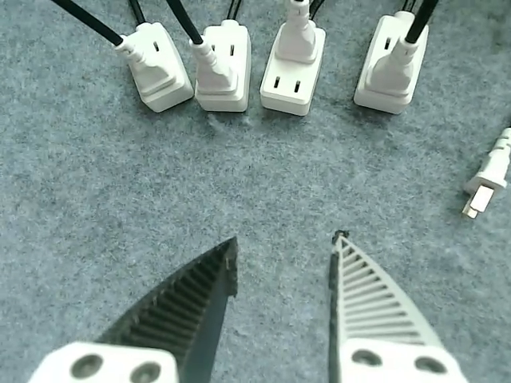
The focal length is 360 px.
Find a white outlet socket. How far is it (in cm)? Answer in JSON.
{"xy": [288, 87], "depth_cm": 20.3}
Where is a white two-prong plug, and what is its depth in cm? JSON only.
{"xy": [162, 81], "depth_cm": 21.0}
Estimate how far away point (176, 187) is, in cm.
22.9
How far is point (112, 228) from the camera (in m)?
0.232
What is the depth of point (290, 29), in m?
0.185
